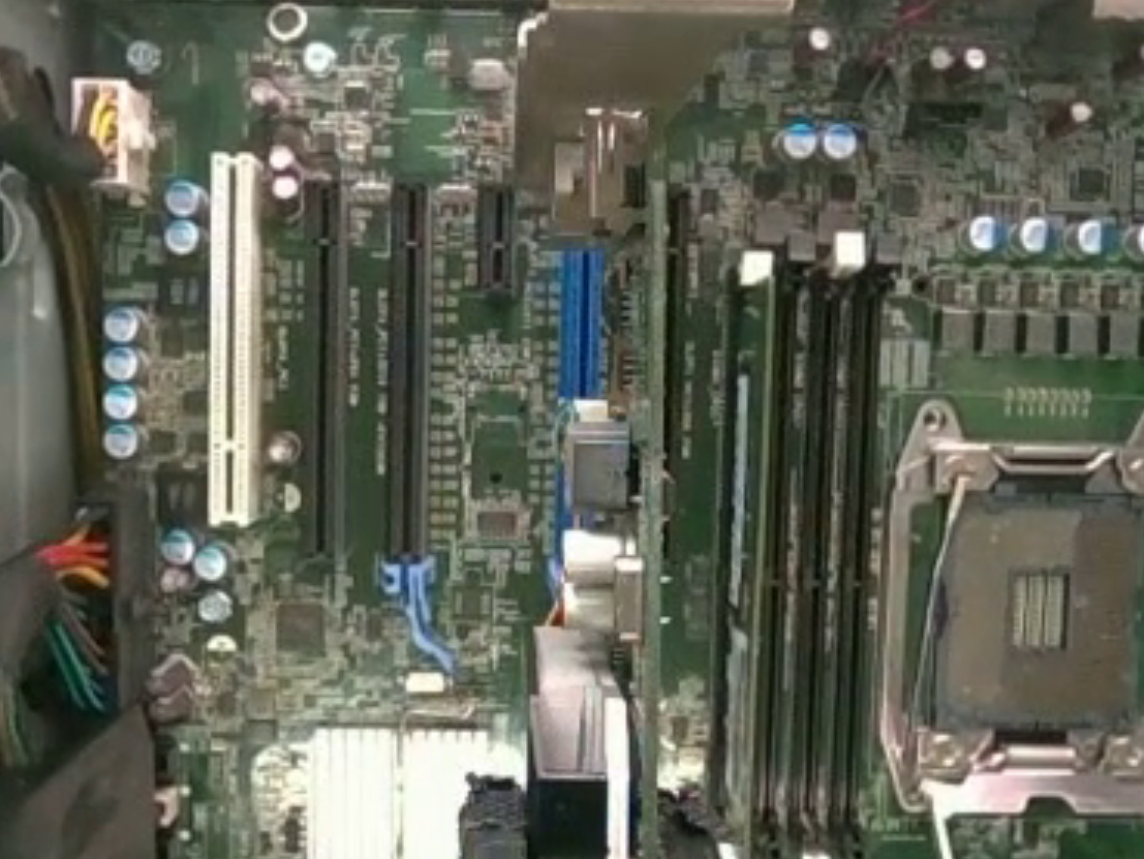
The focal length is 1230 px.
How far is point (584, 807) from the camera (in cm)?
13.3
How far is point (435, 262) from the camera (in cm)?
29.4
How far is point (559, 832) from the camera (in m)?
0.131
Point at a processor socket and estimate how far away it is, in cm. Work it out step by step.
Location: (1043, 603)
Edges: (1038, 794), (1051, 444)
Apparent size = √((1051 − 1038)² + (794 − 444)²) = 350 px
True size ≈ 8.6 cm
Distance from the camera = focal length × true size ÷ apparent size = 1230 × 8.6 ÷ 350 = 30.2 cm
